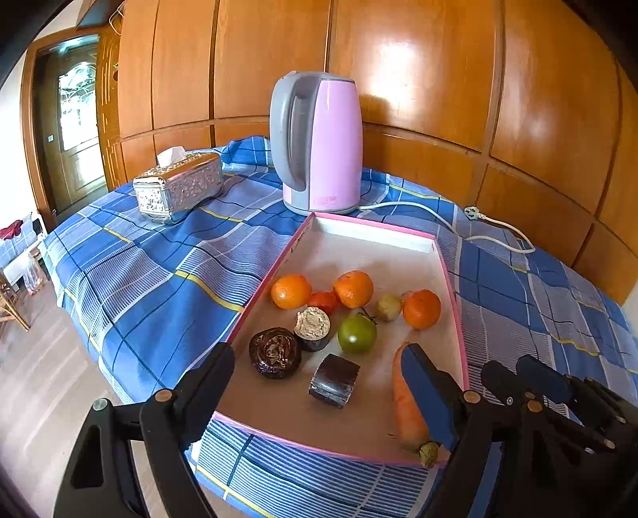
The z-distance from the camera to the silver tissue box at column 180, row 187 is 0.376 m.
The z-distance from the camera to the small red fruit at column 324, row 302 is 0.221 m.
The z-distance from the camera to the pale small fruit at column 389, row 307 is 0.227 m.
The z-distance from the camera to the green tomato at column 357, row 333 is 0.192 m.
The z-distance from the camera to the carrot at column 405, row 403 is 0.141 m.
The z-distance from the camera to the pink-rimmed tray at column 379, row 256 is 0.325 m.
